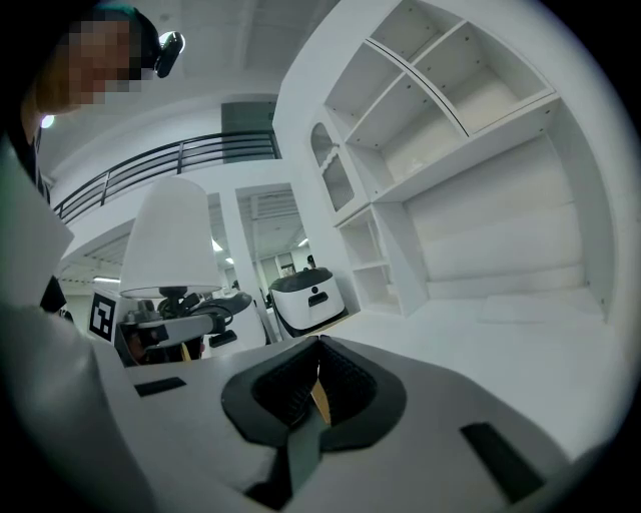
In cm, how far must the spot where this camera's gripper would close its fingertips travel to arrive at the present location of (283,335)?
129.0

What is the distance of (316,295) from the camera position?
1113 millimetres

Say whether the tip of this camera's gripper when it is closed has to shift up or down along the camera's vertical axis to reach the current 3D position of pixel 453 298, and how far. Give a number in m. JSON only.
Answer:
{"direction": "down", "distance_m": 0.130}

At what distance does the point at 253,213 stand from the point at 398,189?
2961mm

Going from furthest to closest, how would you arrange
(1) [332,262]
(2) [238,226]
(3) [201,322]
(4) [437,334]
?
(2) [238,226]
(1) [332,262]
(4) [437,334]
(3) [201,322]

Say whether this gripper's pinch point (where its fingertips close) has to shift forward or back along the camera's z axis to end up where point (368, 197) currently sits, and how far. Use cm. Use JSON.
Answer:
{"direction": "forward", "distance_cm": 46.8}

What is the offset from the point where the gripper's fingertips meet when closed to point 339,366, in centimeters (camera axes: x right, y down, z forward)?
(1.8, 1.1, -2.9)

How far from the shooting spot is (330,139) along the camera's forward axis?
655 millimetres

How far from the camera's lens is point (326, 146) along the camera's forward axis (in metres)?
0.695

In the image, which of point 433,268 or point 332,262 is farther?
point 332,262

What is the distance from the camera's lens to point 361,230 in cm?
88.3

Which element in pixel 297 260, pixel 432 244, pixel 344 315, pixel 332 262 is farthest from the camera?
pixel 297 260

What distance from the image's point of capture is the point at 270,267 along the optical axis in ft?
13.974

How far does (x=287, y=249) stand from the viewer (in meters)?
4.328

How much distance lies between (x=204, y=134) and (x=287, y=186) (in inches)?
80.61

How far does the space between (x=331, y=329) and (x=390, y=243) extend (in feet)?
1.610

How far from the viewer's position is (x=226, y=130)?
210.2cm

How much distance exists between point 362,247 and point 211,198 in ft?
6.974

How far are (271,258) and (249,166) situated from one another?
9.174ft

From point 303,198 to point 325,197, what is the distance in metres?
1.047

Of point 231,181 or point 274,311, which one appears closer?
point 274,311

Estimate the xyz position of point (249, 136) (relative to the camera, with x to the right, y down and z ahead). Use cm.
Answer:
(-131.7, -224.3, 221.4)

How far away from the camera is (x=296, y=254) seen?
4369 mm

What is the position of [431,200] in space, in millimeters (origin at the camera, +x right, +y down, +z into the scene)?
(491, -251, 561)

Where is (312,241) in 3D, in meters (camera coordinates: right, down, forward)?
(-0.095, -0.188, 1.841)

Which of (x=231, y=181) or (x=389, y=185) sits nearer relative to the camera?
(x=389, y=185)

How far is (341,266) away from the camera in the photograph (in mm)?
1384
